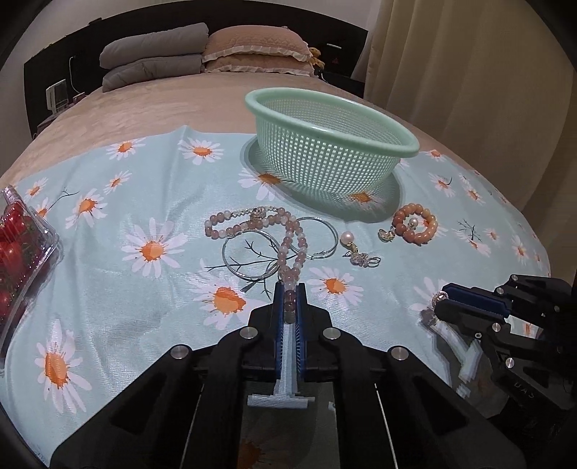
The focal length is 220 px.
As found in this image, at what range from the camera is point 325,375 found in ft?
0.212

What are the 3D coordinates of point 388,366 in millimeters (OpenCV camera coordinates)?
(34, 45, 61)

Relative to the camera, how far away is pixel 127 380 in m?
0.078

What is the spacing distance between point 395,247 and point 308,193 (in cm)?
10.1

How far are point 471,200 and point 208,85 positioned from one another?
79.4 centimetres

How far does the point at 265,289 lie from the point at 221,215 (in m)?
0.076

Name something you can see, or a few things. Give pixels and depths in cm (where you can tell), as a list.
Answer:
- pink bead bracelet (289, 238)
- daisy-print cloth (152, 310): 11.3 cm
- pearl drop earring (355, 249): 18.3 cm

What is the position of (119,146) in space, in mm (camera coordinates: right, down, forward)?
(-244, -128, 236)

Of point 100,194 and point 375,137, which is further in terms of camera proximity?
point 375,137

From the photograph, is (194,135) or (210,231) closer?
(210,231)

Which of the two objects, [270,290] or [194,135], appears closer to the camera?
[270,290]

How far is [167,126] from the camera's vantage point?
292mm

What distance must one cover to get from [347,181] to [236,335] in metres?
0.172

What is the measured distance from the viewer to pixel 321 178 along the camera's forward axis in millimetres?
203

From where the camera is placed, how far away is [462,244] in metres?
0.215

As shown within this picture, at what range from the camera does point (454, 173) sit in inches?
14.14

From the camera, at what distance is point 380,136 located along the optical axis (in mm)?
277

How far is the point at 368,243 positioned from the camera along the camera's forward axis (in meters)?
0.192
